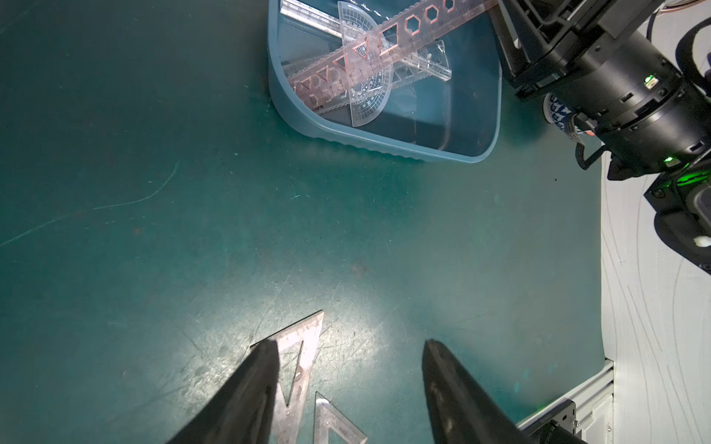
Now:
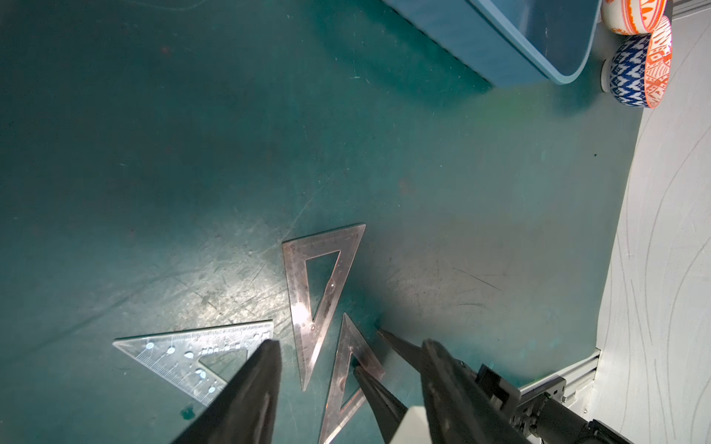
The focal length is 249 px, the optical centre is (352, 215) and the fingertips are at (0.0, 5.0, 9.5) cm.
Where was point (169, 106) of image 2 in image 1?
[144, 269]
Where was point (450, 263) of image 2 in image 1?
[419, 321]
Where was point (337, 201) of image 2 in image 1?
[295, 298]
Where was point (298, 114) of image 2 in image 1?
[250, 241]
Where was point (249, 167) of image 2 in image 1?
[214, 294]
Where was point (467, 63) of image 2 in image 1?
[396, 155]
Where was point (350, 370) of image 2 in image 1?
[329, 443]
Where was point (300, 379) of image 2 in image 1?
out of view
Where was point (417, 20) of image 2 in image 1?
[341, 141]
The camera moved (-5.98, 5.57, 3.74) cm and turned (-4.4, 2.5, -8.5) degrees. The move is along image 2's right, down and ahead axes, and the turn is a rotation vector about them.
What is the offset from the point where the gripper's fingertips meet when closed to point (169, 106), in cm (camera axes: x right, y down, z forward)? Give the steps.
Same point in image 1: (144, 269)
Lens distortion: small, but non-square pixels can throw off triangulation
Depth ≈ 13.6 cm
Right of the camera ≈ -10.0 cm
Down from the camera ≈ -5.6 cm
Offset = (right, down, depth) − fingertips = (-10.0, -5.6, 13.6) − (0.0, 5.0, 9.5) = (-10.0, -10.6, 4.1) cm
Is that point where the fingertips would close? no
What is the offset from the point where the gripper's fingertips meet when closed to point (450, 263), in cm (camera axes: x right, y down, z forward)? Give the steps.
Same point in image 1: (419, 321)
Lens distortion: small
Without the rotation = (419, 321) rotated by (4.4, -2.5, 8.5) degrees = (391, 306)
Disparity in x = 391 − 450 = -59 px
Pixels from centre = 391 − 352 = 39 px
Depth = (focal length × move right − pixels from centre × move ahead) / disparity = (249 × (-5.98) − 39 × 3.74) / (-59) = (-1489.02 − 145.86) / (-59) = -1634.88 / (-59) = 27.7 cm
Right of the camera ≈ 11.0 cm
Down from the camera ≈ 5.0 cm
Offset = (right, down, depth) − fingertips = (11.0, 5.0, 27.7) − (0.0, 5.0, 9.5) = (11.0, 0.0, 18.2) cm
Is that point where the fingertips would close? no
